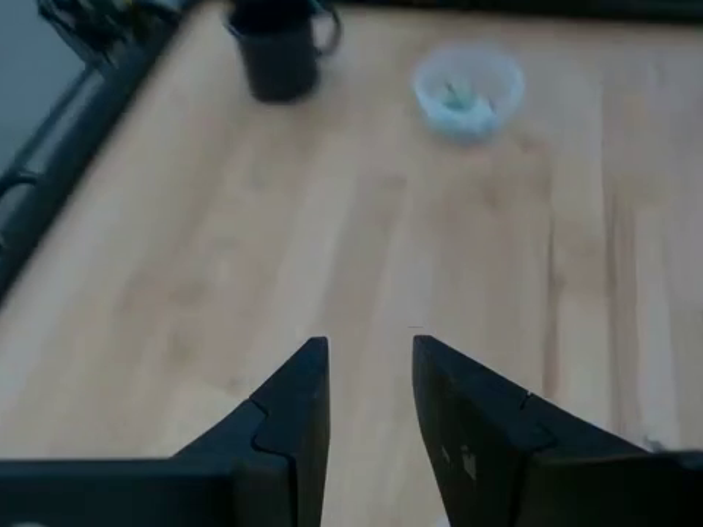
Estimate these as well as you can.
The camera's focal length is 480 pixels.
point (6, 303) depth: 43.4 cm
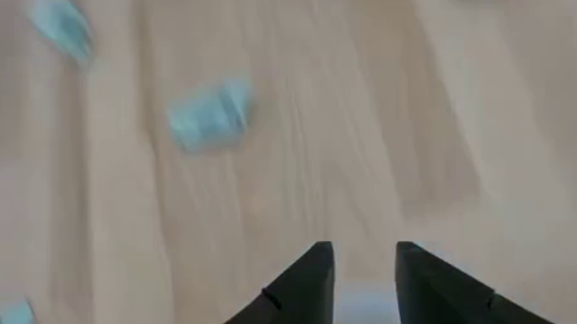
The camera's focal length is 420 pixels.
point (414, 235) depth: 22.9 cm
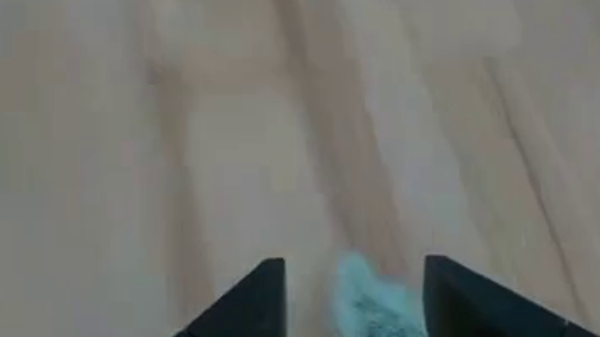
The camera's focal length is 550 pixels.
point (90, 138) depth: 16.7 cm
